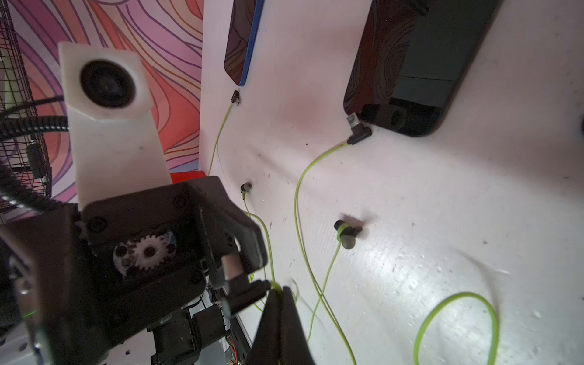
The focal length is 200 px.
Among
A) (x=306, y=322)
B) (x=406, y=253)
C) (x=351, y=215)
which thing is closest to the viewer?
(x=306, y=322)

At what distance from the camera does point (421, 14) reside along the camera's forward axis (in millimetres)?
125

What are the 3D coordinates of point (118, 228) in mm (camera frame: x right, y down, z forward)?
(-92, 24, 114)

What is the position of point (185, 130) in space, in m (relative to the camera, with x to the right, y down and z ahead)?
(-0.254, -0.128, 0.543)

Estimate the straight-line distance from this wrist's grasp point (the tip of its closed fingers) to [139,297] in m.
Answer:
0.08

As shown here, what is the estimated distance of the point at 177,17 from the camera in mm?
443

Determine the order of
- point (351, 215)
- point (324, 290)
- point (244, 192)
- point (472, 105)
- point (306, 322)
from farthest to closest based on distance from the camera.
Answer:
point (244, 192)
point (324, 290)
point (351, 215)
point (472, 105)
point (306, 322)

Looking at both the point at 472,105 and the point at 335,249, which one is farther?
the point at 335,249

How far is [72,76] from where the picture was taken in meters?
0.10

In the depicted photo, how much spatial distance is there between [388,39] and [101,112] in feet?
0.61

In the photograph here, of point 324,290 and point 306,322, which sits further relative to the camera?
point 324,290

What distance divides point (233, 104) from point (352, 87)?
23.8 centimetres

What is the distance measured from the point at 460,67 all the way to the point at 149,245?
0.668 ft

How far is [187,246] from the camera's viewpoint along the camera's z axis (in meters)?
0.14

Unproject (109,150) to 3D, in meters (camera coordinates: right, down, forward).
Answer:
(-0.106, -0.018, 0.125)

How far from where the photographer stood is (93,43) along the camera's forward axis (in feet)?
1.28

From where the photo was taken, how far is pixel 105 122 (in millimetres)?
124

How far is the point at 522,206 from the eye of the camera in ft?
0.34

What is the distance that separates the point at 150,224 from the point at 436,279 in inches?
7.38

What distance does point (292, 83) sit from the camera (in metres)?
0.23

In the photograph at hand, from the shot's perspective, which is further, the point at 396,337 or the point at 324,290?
the point at 324,290

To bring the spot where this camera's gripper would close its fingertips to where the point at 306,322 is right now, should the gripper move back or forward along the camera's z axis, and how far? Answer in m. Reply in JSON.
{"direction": "back", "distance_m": 0.024}

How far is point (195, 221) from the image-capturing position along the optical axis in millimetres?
139

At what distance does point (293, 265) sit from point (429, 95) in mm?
212

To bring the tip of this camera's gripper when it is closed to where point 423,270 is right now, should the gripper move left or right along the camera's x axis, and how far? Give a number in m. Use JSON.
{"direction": "right", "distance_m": 0.099}

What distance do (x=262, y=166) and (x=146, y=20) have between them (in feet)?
1.31

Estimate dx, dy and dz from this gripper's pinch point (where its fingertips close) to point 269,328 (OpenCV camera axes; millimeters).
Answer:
(-5, -5, -26)
